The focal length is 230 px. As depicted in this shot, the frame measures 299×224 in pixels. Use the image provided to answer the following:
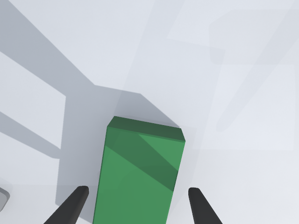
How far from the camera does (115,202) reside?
13.7 cm

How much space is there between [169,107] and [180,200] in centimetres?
6.9

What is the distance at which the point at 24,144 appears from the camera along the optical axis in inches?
6.18

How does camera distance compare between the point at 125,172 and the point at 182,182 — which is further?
the point at 182,182

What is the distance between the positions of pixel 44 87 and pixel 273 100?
0.15 metres

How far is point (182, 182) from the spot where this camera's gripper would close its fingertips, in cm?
3.5

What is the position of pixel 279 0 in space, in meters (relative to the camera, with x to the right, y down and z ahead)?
(0.075, -0.064, 0.132)

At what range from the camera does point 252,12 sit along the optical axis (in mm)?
134

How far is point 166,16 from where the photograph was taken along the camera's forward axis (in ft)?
0.44

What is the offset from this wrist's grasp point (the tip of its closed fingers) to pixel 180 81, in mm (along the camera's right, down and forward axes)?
(26, -69, 2)

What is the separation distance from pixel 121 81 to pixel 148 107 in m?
0.02

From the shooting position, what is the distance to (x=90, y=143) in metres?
0.16

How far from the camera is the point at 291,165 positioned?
15.6 centimetres

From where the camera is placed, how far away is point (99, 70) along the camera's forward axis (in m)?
0.14

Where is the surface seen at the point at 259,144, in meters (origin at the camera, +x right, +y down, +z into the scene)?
(0.073, 0.022, 0.153)

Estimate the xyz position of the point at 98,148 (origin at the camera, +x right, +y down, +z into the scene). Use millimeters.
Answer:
(-35, 25, 156)

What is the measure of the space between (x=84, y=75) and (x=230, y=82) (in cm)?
9.2

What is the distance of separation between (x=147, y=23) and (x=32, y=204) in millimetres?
151

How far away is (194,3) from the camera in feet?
0.44

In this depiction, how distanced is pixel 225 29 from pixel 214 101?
0.04m

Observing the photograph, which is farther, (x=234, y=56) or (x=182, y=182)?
(x=182, y=182)

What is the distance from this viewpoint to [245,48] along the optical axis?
138mm
